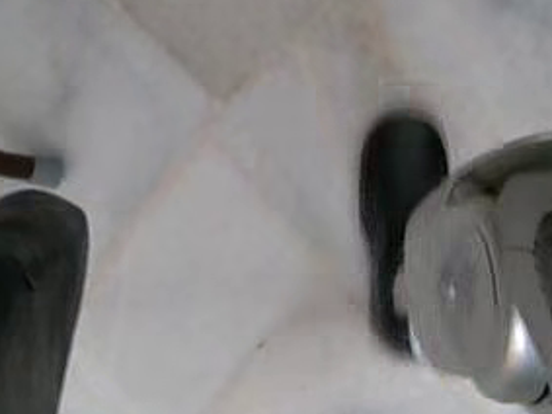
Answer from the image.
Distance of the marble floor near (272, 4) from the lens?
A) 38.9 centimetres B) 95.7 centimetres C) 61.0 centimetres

C

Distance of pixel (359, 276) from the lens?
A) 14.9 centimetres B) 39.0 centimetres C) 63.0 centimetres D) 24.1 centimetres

C

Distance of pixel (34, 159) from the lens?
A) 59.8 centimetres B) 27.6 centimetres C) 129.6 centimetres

A

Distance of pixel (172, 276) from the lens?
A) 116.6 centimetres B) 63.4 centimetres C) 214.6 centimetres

B

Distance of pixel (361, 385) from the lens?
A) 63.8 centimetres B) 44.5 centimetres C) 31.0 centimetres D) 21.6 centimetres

A

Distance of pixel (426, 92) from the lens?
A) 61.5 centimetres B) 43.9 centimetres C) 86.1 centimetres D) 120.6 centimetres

A

